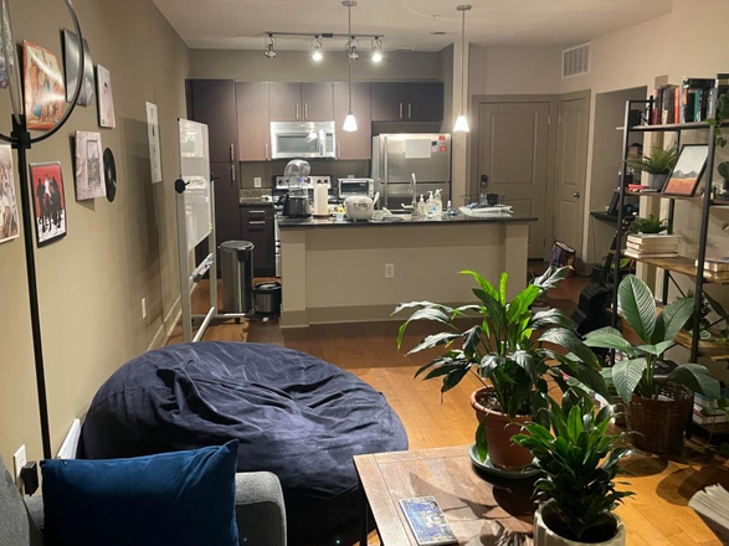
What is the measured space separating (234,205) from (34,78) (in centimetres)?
503

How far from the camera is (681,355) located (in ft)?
13.4

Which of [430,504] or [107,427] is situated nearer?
[430,504]

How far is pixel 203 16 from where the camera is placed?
18.6 ft

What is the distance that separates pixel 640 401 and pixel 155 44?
14.8 ft

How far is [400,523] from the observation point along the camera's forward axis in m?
1.60

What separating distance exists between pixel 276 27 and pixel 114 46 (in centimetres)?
258

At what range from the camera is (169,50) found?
6070mm

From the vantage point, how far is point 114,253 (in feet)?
12.1

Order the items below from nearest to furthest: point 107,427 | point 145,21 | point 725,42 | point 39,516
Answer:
1. point 39,516
2. point 107,427
3. point 725,42
4. point 145,21

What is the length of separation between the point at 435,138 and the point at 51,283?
5.38 metres

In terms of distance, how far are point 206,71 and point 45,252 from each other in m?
5.58

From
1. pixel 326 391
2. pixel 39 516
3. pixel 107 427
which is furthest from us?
pixel 326 391

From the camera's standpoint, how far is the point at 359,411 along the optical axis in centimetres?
294

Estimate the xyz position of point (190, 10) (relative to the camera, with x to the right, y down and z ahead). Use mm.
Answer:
(-1452, -2193, 5401)

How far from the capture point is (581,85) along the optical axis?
23.7ft

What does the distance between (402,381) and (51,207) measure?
2384 millimetres

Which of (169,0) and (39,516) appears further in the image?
(169,0)

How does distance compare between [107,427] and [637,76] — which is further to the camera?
[637,76]

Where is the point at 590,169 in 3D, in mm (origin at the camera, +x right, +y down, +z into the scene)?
(2443, -1121, 7082)

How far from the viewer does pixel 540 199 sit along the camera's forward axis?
7986 mm

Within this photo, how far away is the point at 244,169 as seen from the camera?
25.8 ft

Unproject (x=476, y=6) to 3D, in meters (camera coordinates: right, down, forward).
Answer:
(0.92, -2.19, 5.36)
